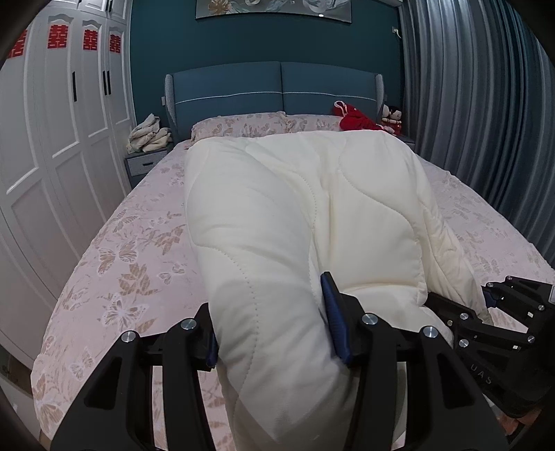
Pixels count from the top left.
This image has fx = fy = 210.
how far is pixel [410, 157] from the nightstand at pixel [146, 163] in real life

72.4 inches.

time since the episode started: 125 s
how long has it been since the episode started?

125 s

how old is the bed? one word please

unknown

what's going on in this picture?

black gripper fingers are holding up a bunched piece of white fabric in a bedroom, in front of a bed with floral bedding.

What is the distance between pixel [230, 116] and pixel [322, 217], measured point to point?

57.8 inches.

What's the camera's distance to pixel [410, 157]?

5.9 inches.

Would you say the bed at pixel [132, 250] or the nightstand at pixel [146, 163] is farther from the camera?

The nightstand.

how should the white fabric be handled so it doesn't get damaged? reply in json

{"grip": "gentle but firm", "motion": "slow and smooth", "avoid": "yanking or snagging the cloth"}

